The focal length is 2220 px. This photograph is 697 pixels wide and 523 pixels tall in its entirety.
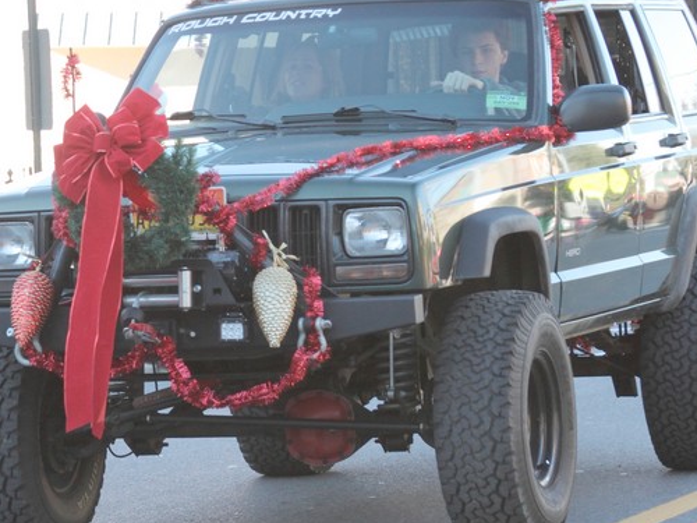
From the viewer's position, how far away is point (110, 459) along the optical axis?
1101 centimetres

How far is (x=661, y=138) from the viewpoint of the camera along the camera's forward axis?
968 cm

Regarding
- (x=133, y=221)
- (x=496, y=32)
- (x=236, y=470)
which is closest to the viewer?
(x=133, y=221)

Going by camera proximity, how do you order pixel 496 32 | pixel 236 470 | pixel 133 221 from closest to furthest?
pixel 133 221 → pixel 496 32 → pixel 236 470

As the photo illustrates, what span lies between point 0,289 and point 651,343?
10.1ft

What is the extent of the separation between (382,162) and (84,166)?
1043 millimetres

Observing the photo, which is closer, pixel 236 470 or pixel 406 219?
pixel 406 219

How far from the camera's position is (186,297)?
23.5 ft

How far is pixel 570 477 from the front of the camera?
316 inches

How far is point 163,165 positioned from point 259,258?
17.1 inches

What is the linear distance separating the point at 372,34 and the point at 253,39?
0.52 meters

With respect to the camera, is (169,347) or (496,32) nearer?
(169,347)

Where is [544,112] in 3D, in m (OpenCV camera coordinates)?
(0.74, -0.57, 8.43)

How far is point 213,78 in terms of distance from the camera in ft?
29.2

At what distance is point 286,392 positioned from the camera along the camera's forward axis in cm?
771

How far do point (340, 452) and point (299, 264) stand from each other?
87 cm

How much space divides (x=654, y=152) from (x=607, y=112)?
1.49 meters

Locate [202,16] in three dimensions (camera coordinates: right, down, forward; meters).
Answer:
(-0.60, -1.01, 9.09)

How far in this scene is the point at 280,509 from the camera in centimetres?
898

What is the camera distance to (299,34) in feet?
28.6

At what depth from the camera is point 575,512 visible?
860cm

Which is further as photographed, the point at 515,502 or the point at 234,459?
the point at 234,459

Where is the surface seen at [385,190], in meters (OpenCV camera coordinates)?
(0.12, -0.23, 7.27)
